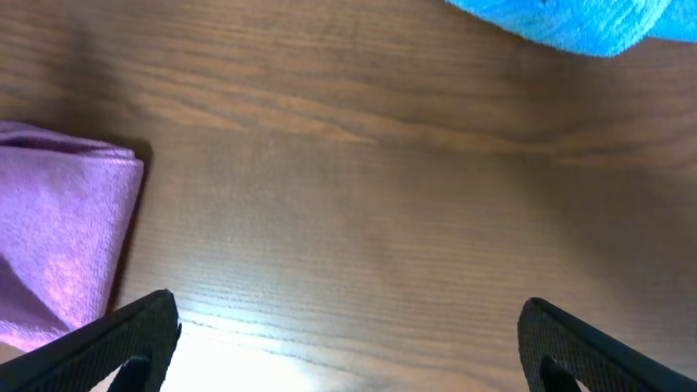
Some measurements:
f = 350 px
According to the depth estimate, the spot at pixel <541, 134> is 284 mm from the camera.
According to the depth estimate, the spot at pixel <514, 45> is 295 mm from the camera.
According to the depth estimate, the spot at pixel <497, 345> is 263 mm from the camera.
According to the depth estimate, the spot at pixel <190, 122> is 285 mm from the camera.
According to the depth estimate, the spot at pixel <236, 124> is 284 mm from the camera.
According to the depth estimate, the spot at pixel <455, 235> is 274 mm from the camera.
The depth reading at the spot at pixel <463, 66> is 292 mm.
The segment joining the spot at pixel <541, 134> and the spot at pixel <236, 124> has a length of 247 mm.
